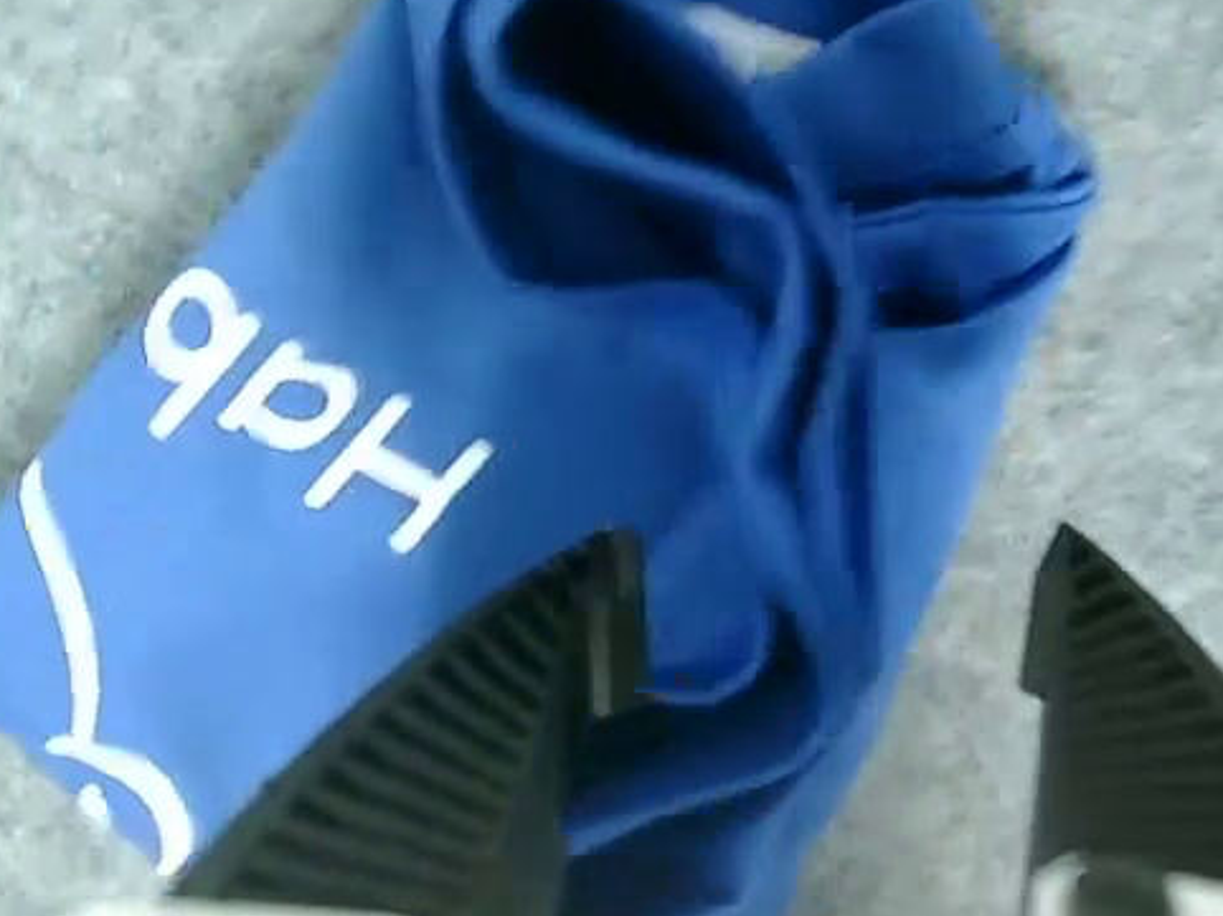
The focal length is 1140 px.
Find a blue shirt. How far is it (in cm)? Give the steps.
Pixel: (592, 343)
Edge pixels: (203, 243), (934, 584)
Span in pixels = √((934 − 203)² + (584 − 243)²) = 807 px
Physical span ≈ 10.7 cm
Depth = focal length × physical span / span in pixels = 1140 × 10.7 / 807 = 15.1 cm
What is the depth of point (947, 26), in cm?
12.3
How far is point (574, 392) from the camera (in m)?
0.152
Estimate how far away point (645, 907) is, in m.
0.154
